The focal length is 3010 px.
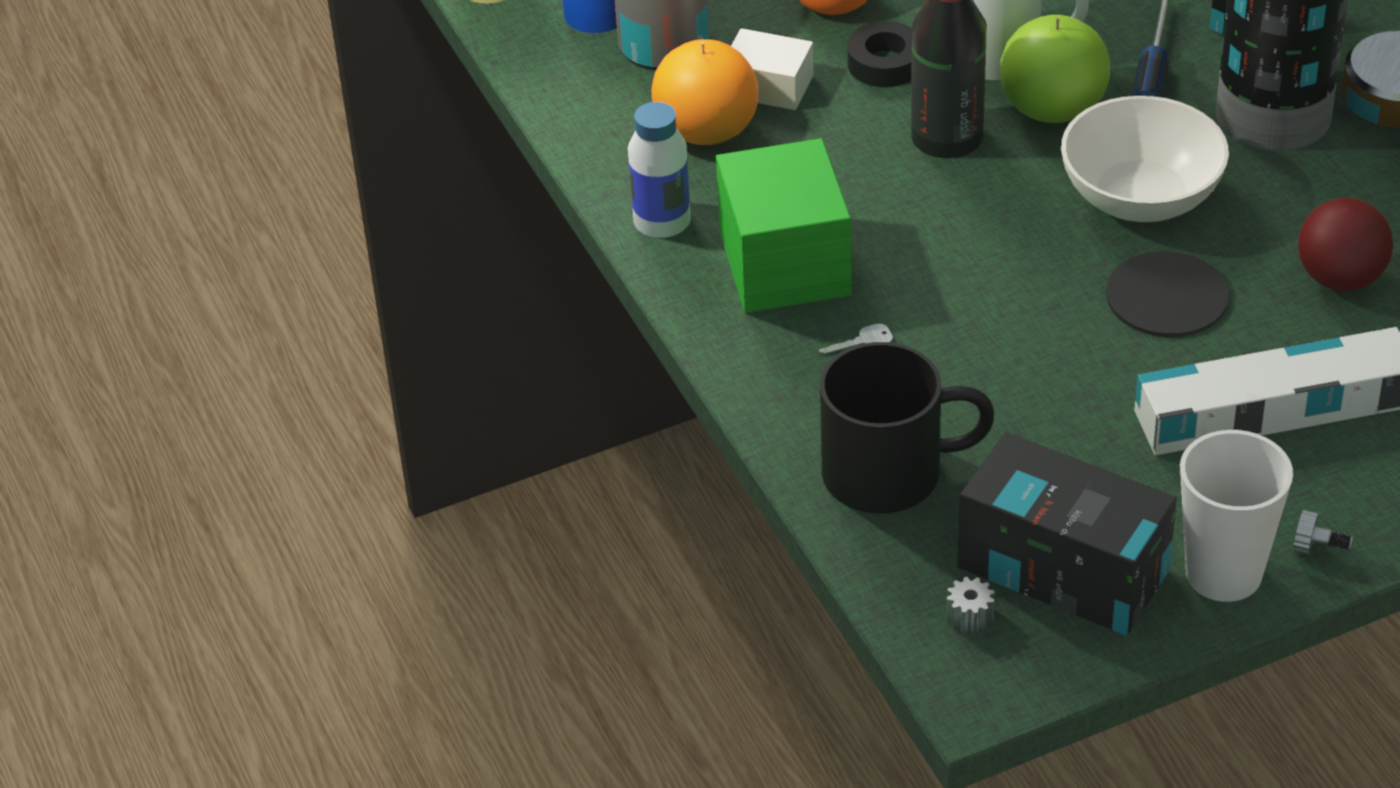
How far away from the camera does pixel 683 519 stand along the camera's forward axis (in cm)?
326.2

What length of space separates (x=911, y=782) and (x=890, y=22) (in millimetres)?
917

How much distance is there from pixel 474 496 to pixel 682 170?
114.9 cm

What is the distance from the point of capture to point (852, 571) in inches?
78.62

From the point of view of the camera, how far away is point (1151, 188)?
7.390 feet

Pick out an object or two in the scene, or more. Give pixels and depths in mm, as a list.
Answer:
- coaster [1167, 294]: 2169 mm

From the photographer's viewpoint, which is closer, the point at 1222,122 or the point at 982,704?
the point at 982,704

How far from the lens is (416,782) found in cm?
302.1

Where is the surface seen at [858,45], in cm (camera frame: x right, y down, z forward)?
(12.5, -27.4, 236.5)

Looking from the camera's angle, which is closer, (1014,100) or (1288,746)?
(1014,100)

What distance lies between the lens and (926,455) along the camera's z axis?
79.22 inches

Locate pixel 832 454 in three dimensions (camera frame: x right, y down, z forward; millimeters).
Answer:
(89, 41, 2018)

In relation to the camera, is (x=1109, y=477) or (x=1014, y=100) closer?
(x=1109, y=477)

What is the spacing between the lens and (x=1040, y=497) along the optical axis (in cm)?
194.0

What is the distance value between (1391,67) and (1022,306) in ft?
1.209

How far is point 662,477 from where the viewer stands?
3.309 metres

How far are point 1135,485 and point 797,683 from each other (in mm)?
1187

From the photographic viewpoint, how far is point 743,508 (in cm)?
327.0
